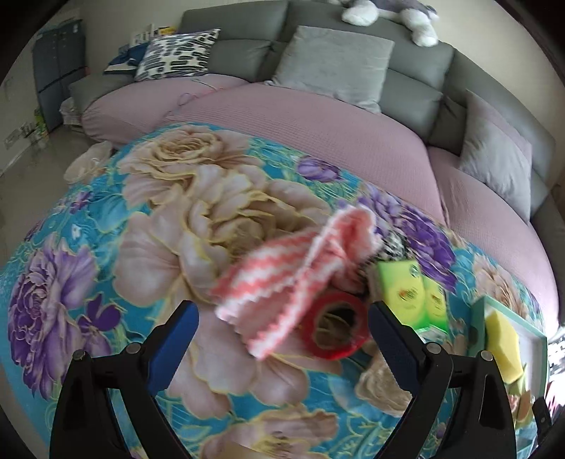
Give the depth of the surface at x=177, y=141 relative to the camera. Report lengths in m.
About 0.32 m from the camera.
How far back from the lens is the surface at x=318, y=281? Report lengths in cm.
It's about 18 cm away.
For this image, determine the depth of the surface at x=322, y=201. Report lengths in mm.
Around 275 mm.
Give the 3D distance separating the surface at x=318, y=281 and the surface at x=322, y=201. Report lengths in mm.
They're about 131 mm apart.
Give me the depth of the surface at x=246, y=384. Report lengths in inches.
Looks like 6 in.
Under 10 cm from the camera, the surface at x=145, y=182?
no
